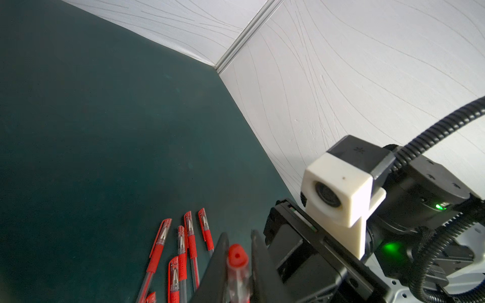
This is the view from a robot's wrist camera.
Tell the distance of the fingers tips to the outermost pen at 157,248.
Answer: approx 17.9 cm
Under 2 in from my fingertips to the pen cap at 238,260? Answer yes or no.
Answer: yes
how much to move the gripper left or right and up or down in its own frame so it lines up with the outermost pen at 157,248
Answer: 10.7 cm left and 12.2 cm down
